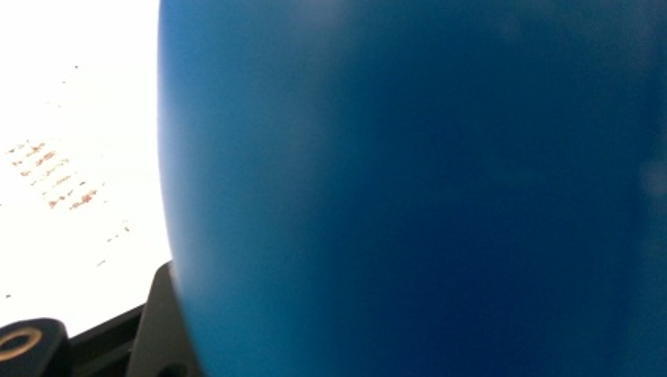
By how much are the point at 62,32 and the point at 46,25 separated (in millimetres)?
17

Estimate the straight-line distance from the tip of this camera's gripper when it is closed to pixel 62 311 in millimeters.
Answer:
155

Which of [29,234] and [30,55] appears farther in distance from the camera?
[30,55]

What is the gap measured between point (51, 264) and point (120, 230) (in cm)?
3.5

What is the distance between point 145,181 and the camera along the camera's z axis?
0.202 meters

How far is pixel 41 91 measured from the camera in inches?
9.47

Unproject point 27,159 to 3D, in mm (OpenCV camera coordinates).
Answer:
(-188, -18, 208)

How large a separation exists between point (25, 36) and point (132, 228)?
0.217 metres

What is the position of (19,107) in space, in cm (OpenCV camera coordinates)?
(-21.3, -5.5, 23.1)

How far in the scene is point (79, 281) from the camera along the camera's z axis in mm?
169

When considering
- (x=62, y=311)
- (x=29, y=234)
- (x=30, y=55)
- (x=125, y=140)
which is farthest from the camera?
(x=30, y=55)

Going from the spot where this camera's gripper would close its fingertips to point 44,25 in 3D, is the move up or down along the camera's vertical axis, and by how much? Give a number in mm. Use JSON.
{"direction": "up", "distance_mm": 141}

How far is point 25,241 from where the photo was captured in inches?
7.08

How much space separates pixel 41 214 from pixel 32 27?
193mm

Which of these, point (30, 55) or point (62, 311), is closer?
point (62, 311)

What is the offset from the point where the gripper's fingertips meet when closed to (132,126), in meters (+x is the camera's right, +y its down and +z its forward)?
(-0.141, -0.047, 0.113)

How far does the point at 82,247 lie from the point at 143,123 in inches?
3.51

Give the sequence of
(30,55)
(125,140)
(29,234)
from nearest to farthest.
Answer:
(29,234) < (125,140) < (30,55)

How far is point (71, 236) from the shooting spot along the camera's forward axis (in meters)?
0.182

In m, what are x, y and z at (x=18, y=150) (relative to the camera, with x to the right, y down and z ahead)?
(-0.196, -0.024, 0.212)

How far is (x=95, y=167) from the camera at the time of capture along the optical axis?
20.7cm

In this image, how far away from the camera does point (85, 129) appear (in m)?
0.223

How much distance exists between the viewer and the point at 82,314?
161 mm

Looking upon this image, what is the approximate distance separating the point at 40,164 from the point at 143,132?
6.1 centimetres

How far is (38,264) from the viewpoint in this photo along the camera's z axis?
0.173 metres

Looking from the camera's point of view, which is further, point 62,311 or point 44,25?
point 44,25
